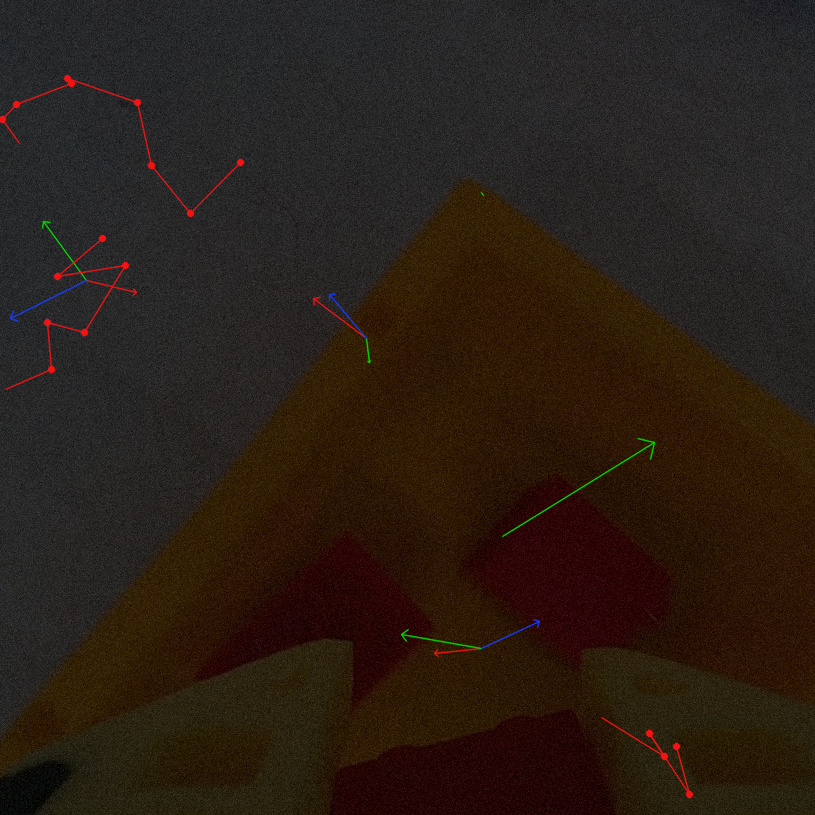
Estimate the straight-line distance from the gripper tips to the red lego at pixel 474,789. 14 millimetres
